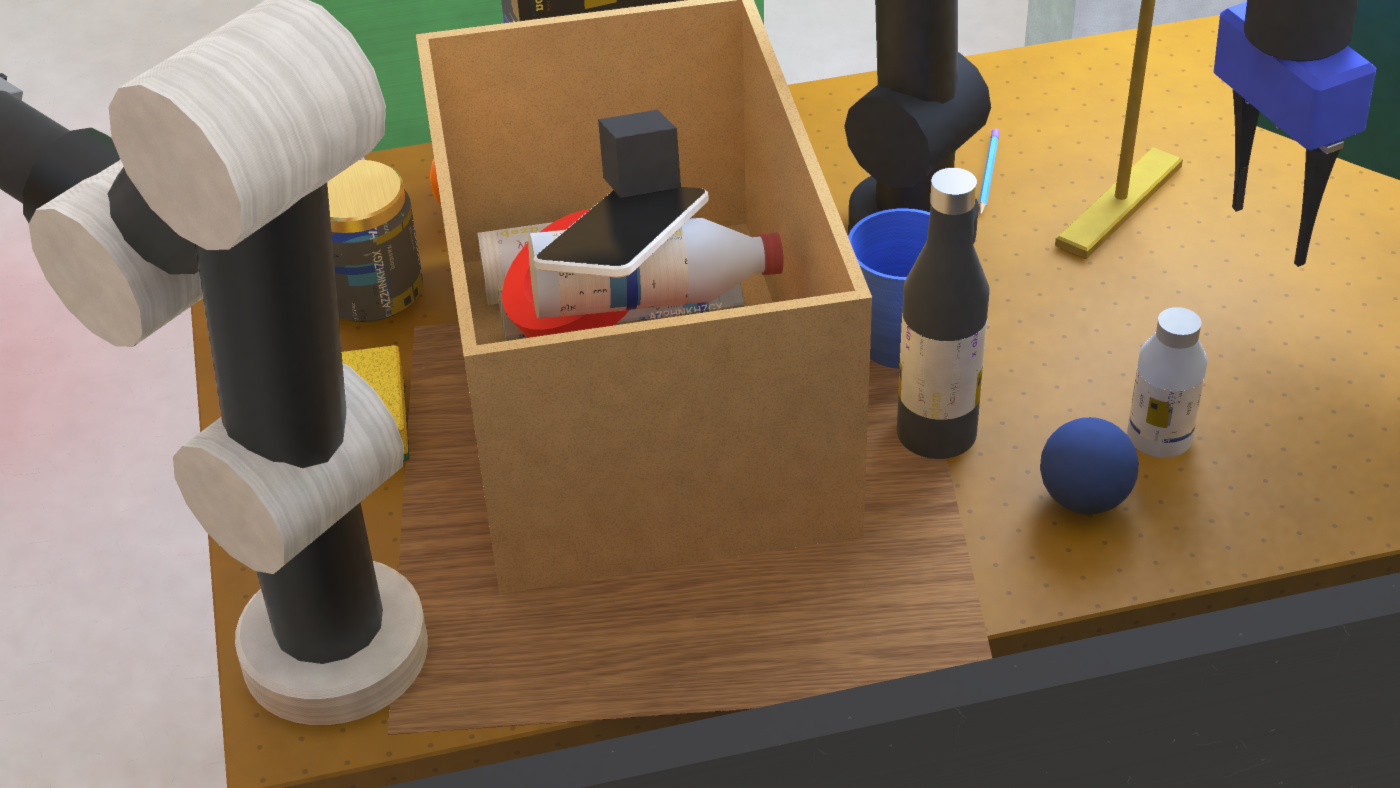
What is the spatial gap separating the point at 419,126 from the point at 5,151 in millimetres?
1775

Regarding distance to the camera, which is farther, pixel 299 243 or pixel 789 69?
pixel 789 69

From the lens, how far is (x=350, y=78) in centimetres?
100.0

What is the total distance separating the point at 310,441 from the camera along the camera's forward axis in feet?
3.773

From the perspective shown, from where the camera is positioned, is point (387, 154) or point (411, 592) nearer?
point (411, 592)

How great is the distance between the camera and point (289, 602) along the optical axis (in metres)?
1.244

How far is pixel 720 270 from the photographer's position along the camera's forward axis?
1.388 meters

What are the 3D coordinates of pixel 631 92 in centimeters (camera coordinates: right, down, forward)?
(-5.4, -23.8, 155.8)

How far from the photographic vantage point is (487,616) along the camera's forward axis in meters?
1.353

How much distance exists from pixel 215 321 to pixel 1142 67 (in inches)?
32.24

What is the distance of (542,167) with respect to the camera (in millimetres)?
1589

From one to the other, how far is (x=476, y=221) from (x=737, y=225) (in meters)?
0.221

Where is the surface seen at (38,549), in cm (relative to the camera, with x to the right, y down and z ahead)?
(-79.8, 18.8, 237.5)

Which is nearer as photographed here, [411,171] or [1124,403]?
[1124,403]

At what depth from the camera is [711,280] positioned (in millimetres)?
1387

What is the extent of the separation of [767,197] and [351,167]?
0.333m

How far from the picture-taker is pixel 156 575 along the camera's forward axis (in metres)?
2.337
